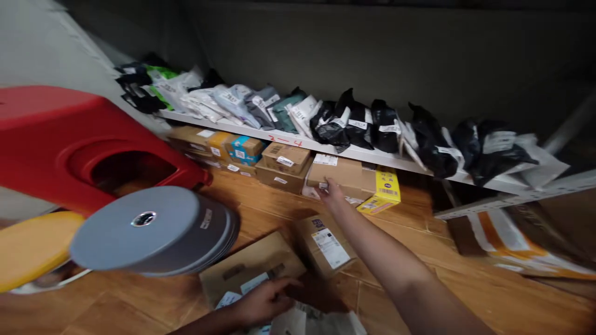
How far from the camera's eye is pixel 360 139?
1.553ft

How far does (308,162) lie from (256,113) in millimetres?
310

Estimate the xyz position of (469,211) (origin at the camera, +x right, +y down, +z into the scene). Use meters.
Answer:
(0.721, 0.246, 0.601)

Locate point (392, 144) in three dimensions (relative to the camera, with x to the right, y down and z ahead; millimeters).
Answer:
(299, -90, 448)

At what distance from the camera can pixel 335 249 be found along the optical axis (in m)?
0.482

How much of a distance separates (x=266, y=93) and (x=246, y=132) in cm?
19.7

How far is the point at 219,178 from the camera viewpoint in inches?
31.56

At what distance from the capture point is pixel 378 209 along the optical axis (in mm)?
603

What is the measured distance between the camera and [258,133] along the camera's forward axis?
56.2 centimetres

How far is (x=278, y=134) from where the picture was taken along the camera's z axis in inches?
21.45

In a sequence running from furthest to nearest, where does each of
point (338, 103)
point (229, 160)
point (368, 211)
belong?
point (229, 160) → point (368, 211) → point (338, 103)

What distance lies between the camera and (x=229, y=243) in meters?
0.519

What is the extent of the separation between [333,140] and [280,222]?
0.493 m

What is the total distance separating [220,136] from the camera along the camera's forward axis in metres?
0.618

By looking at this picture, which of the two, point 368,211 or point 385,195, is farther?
point 368,211

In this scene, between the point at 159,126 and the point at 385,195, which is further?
the point at 159,126

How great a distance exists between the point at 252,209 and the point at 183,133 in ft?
1.870

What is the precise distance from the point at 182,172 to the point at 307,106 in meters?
0.588

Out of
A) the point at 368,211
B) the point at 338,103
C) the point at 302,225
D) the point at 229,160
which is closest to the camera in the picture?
the point at 302,225

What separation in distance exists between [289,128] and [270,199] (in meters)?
0.446

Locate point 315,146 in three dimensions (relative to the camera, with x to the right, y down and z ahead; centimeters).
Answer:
(7.0, -9.5, 51.9)

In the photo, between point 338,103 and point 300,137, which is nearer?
point 300,137

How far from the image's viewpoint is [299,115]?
0.466m
